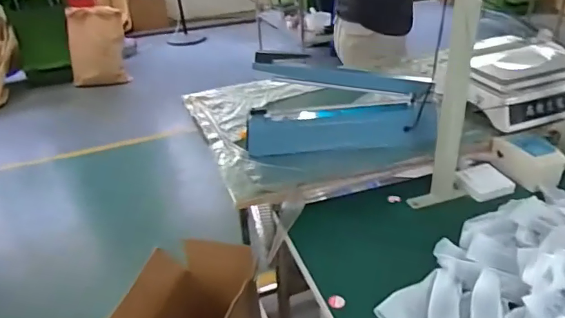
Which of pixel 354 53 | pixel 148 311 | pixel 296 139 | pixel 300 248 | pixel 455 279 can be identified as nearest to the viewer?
pixel 455 279

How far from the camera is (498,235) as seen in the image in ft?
2.584

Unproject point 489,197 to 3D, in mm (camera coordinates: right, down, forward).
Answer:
(418, 77, 935)

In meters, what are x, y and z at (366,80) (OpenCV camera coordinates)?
(0.188, -0.174, 1.039)

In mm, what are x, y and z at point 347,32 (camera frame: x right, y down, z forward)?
(241, -469, 1728)

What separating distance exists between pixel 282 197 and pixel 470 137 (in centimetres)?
47.3

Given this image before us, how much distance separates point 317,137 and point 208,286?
1004 millimetres

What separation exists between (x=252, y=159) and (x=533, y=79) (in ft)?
2.025

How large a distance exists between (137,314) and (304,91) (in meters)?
0.768

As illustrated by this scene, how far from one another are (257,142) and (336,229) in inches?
9.87

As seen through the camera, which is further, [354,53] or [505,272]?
[354,53]

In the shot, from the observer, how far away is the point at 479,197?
0.940 meters

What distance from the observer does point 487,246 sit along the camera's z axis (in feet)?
2.488

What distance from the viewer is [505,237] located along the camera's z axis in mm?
781

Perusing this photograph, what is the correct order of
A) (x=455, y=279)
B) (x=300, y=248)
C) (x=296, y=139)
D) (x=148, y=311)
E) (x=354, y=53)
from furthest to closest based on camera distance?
(x=354, y=53), (x=148, y=311), (x=296, y=139), (x=300, y=248), (x=455, y=279)

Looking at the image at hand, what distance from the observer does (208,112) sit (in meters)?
1.224

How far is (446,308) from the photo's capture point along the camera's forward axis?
0.661 m

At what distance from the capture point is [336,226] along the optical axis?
917 millimetres

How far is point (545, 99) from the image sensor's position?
3.313 feet

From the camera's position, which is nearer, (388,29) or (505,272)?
(505,272)

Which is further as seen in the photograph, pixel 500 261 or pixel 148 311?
pixel 148 311

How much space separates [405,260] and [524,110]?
1.420 feet

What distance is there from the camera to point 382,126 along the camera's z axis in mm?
1025
